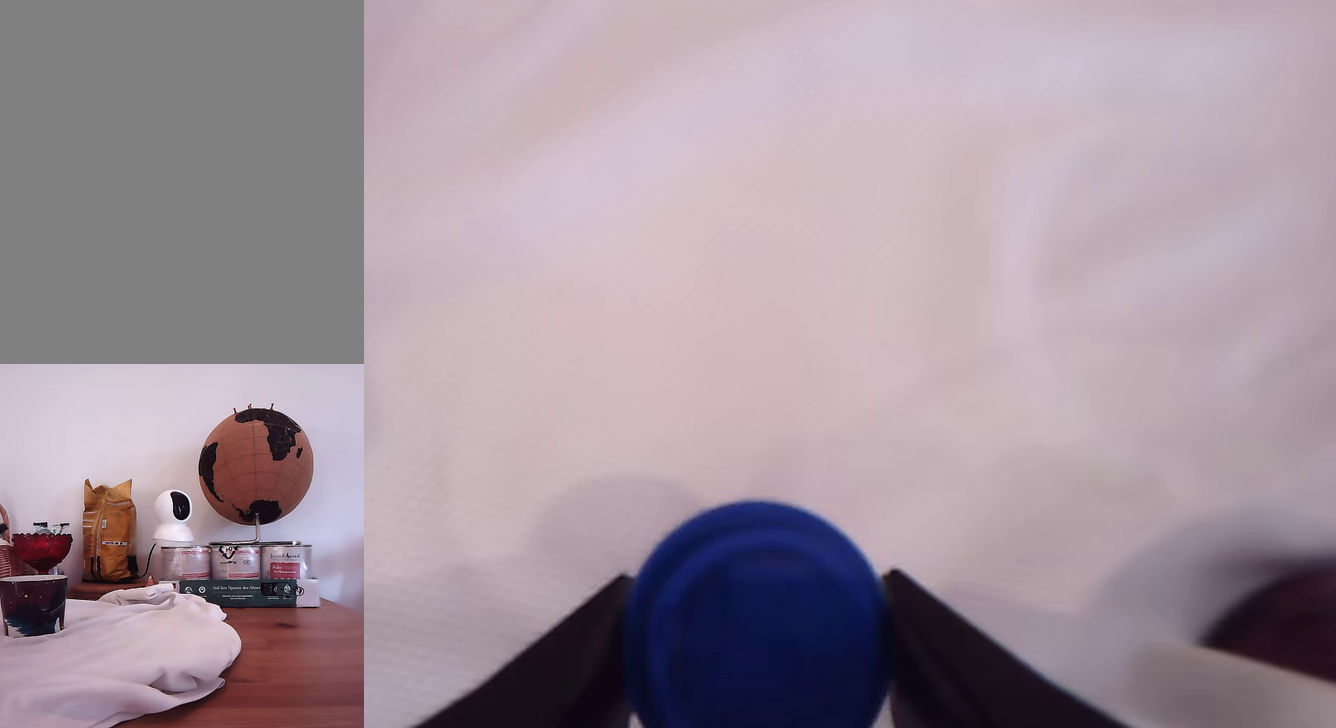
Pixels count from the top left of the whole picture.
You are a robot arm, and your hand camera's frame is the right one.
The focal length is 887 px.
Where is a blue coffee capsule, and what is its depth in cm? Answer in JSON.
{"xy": [755, 640], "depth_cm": 10.9}
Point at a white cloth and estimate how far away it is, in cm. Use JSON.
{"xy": [734, 260], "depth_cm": 18.9}
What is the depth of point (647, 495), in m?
0.180
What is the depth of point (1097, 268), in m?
0.201
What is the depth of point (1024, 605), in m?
0.188
